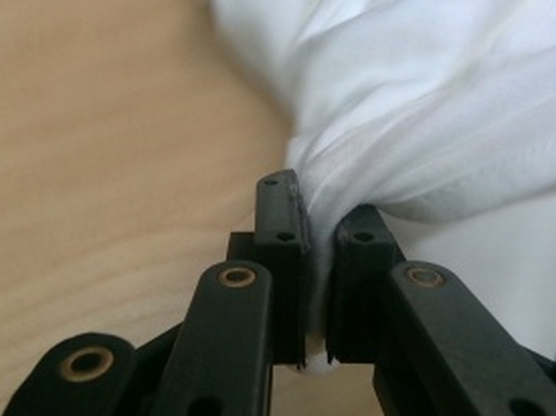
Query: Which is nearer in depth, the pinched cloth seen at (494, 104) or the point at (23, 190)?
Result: pinched cloth seen at (494, 104)
